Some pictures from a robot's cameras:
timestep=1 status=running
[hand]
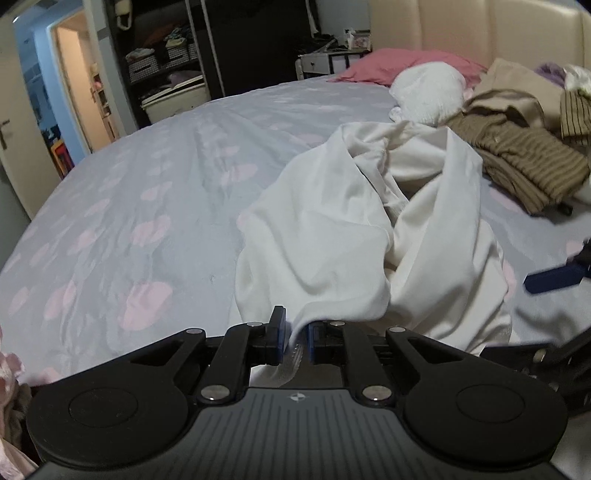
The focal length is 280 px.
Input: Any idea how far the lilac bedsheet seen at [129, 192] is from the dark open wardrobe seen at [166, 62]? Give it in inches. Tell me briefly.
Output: Around 80.8 in.
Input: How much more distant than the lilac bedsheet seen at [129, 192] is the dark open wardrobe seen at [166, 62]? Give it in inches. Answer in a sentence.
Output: My estimate is 49.1 in.
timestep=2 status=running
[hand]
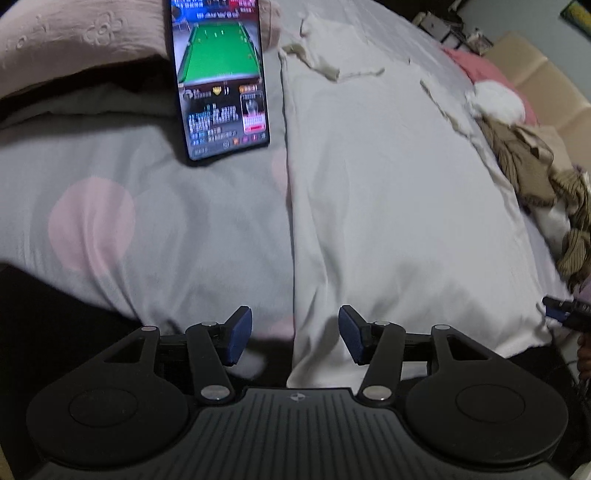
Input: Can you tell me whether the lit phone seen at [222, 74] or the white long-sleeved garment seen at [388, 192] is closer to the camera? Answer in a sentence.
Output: That's the lit phone.
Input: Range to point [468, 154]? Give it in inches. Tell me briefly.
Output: About 16.5 in from the camera.
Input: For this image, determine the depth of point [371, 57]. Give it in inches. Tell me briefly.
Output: About 17.7 in.
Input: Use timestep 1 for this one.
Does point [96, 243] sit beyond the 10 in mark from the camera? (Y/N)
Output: Y
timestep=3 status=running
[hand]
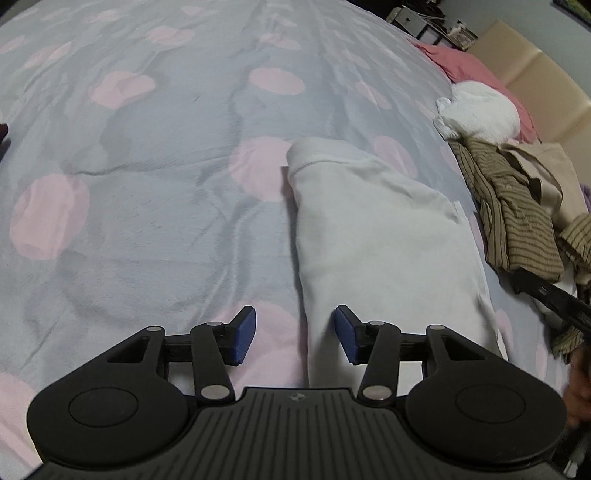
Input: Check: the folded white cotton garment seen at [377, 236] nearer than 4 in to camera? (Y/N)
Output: N
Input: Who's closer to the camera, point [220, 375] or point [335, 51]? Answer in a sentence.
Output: Pretty sure it's point [220, 375].
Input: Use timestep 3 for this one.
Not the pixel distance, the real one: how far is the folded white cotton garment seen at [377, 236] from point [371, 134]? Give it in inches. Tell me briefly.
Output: Looks like 6.7 in.
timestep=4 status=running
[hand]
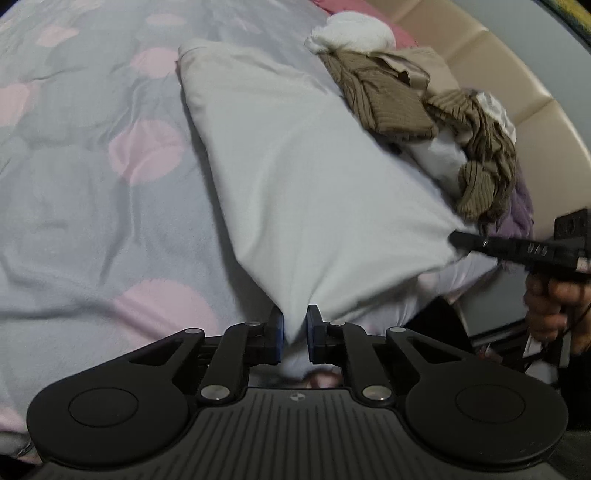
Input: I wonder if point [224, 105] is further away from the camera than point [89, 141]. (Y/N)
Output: Y
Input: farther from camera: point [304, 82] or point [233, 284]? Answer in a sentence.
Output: That's point [304, 82].
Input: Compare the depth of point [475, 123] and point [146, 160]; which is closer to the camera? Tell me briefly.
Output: Looks like point [146, 160].
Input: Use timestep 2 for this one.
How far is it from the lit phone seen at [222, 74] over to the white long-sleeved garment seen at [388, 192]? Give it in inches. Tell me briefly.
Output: Looks like 7.6 in.
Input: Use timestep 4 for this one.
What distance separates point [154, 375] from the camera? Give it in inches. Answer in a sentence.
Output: The depth is 2.5 in.
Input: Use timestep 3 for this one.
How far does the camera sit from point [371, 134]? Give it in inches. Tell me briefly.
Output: 12.0 in or so.
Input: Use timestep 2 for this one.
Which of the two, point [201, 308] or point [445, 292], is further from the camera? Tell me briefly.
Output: Looks like point [445, 292].
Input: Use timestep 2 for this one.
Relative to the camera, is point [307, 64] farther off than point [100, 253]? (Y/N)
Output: Y
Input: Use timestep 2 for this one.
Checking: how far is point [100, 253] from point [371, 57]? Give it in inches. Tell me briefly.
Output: Best guess: 22.5 in.
